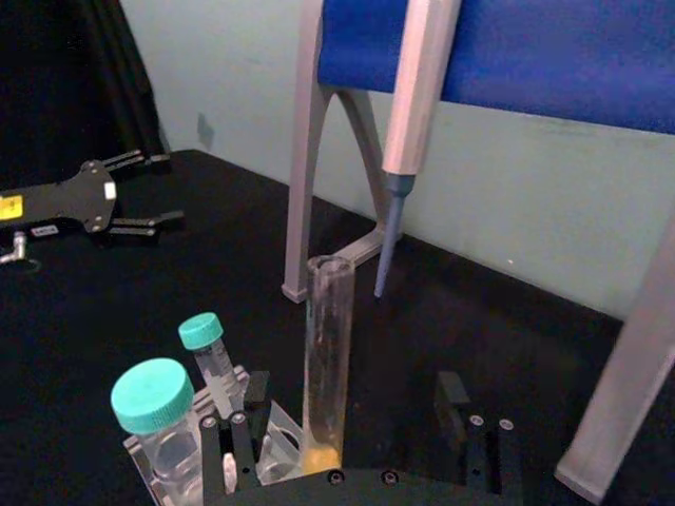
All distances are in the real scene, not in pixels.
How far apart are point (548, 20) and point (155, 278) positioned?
1.455ft

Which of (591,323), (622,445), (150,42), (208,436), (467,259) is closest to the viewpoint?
(208,436)

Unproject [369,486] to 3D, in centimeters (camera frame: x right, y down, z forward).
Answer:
(0.8, 5.6, 9.8)

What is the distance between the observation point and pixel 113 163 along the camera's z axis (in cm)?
39.2

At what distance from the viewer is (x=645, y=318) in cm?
20.4

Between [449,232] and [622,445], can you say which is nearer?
[622,445]

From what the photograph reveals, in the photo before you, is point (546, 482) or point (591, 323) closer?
point (546, 482)

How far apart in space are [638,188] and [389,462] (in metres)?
0.277

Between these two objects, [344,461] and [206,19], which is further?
[206,19]

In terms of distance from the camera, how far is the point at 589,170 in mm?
336

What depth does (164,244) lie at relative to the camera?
0.545 m

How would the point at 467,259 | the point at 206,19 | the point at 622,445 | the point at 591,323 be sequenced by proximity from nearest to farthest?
the point at 622,445 → the point at 591,323 → the point at 467,259 → the point at 206,19

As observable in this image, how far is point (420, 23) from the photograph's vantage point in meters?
0.228

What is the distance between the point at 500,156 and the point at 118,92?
826 mm

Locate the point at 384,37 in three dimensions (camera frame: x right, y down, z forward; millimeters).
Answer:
(34, -149, 285)

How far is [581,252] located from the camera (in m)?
0.371

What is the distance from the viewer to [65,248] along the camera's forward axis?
558 millimetres

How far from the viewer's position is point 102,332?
0.409 m

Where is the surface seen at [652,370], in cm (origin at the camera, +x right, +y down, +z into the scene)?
(15.9, 5.9, 20.6)

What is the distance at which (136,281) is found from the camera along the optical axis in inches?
18.82

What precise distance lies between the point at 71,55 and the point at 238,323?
784 mm

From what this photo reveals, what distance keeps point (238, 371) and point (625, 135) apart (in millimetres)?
324

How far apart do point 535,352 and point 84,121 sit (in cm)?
97.5
